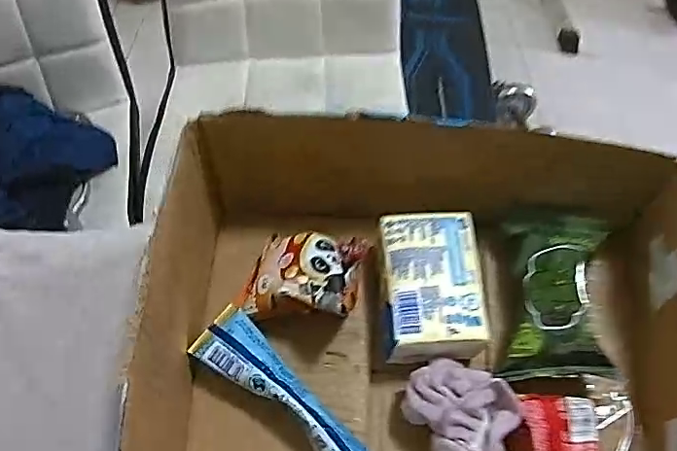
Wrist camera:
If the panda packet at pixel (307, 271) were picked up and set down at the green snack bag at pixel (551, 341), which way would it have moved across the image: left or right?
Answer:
right
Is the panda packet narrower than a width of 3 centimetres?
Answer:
no
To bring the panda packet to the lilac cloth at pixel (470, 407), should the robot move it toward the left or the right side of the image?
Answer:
right
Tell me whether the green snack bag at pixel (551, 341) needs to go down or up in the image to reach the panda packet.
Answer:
up
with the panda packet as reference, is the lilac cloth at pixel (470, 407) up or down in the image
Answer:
down
